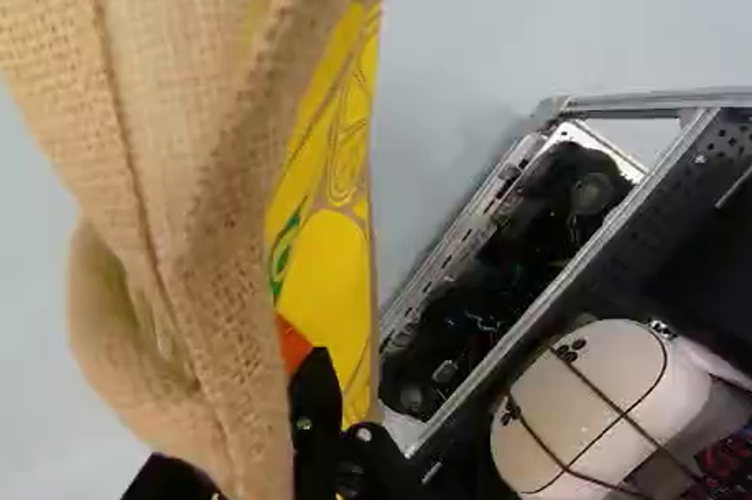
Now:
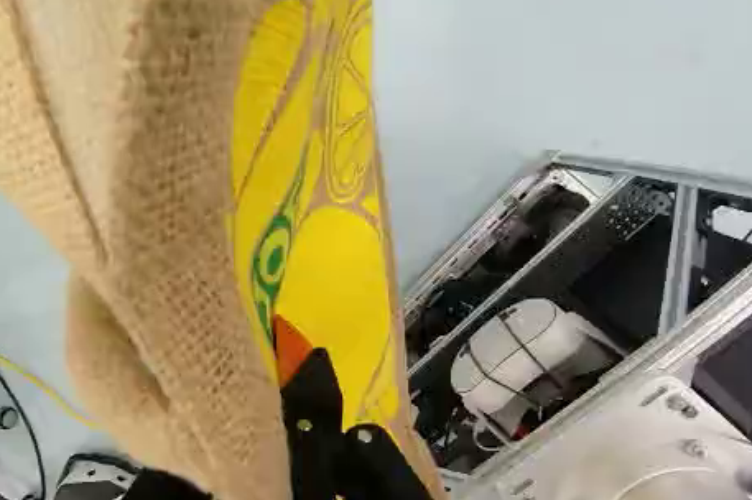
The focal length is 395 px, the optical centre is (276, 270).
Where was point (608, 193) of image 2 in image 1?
[680, 140]
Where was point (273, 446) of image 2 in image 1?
moved
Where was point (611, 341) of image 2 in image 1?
[747, 377]
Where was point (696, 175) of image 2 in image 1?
out of view
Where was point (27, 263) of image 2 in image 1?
out of view
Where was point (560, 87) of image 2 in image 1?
[549, 16]
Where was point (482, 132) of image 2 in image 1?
[458, 87]
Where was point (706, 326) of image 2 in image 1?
out of view
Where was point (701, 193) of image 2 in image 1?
out of view
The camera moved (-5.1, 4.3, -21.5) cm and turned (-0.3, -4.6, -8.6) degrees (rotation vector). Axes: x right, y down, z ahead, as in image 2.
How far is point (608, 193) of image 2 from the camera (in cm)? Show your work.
Match in image 1: (680, 140)
Lens distortion: too large to triangulate
Depth: about 51.8 cm
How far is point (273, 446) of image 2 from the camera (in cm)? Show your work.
Match in image 1: it moved, so can't triangulate
Depth: about 11.4 cm
